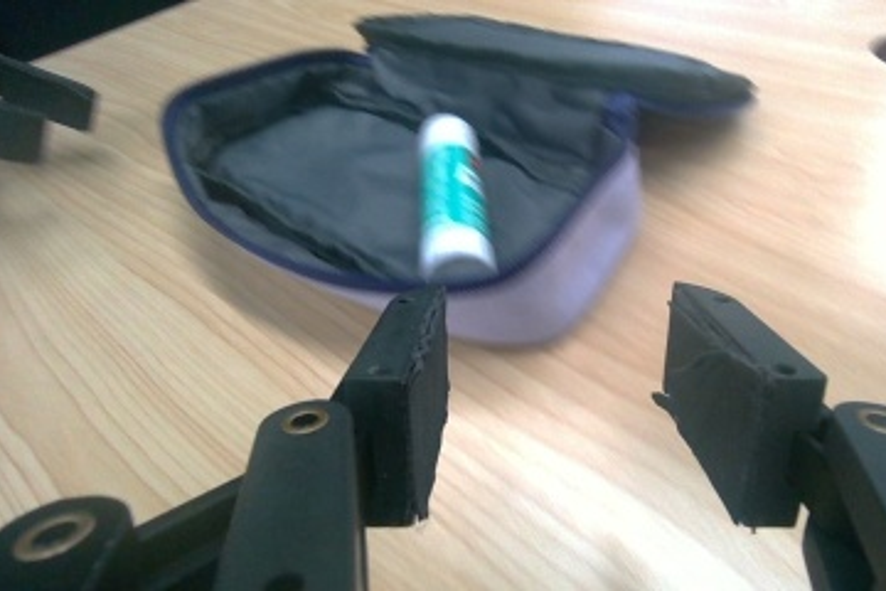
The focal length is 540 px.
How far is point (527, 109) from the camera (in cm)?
25.3
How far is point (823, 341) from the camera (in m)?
0.18
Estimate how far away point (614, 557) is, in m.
0.14
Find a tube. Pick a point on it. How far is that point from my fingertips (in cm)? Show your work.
Where the fingertips would meet: pixel (555, 336), depth ~ 11.2 cm
Tube: pixel (454, 200), depth ~ 19.8 cm
Ahead = object depth - fingertip depth = 19.8 - 11.2 = 8.6 cm
Right of the fingertips ~ -3.0 cm
Down from the fingertips ~ -4.4 cm
Distance = sqrt(ahead**2 + right**2 + down**2) = sqrt(8.6**2 + (-3.0)**2 + (-4.4)**2) = 10.1 cm
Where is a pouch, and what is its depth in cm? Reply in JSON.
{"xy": [567, 274], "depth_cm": 17.7}
